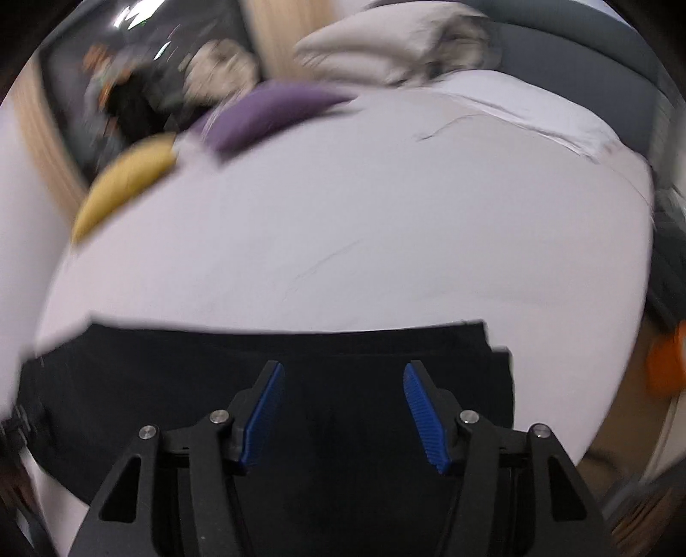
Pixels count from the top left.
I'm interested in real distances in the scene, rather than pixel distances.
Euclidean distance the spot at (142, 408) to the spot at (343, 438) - 19.4 cm
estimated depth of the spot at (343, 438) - 16.5 cm
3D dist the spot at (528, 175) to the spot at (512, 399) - 40.6 cm
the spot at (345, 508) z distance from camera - 13.5 cm
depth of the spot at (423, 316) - 22.2 cm
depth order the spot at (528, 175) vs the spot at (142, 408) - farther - the spot at (528, 175)
